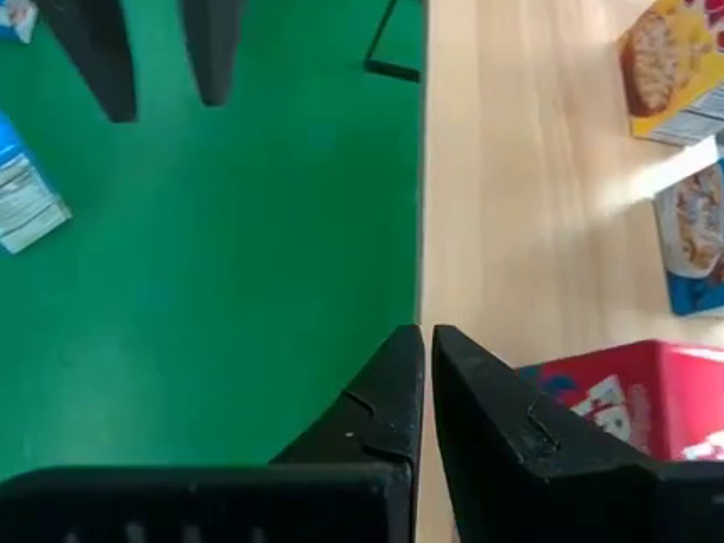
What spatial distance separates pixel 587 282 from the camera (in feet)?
0.914

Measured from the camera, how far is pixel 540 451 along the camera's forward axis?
2.36 inches

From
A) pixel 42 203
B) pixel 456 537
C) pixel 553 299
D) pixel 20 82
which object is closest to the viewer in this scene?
pixel 456 537

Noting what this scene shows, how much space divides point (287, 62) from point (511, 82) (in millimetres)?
204

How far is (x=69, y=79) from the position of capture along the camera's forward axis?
1.255 ft

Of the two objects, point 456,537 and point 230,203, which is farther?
point 230,203

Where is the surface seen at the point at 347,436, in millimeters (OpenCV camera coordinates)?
(-2, 19, 64)

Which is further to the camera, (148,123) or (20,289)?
(148,123)

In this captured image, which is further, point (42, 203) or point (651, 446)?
point (42, 203)

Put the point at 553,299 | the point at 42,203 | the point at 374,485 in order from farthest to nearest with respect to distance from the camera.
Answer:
the point at 42,203
the point at 553,299
the point at 374,485

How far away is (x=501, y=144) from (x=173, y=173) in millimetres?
228

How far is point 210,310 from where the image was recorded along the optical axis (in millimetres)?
367

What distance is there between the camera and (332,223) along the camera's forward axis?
0.407m

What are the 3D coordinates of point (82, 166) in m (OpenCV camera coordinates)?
(-0.187, -0.070, 0.370)

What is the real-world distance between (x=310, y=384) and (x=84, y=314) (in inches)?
5.87

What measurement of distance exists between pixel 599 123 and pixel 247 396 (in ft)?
0.903

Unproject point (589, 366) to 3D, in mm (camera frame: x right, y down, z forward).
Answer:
(67, 28, 159)

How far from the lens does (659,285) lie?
0.291 metres

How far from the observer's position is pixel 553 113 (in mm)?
303

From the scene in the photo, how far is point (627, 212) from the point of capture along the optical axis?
11.75 inches

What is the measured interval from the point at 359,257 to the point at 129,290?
0.516ft

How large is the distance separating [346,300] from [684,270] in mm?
216

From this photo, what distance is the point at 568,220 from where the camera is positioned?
0.938 ft
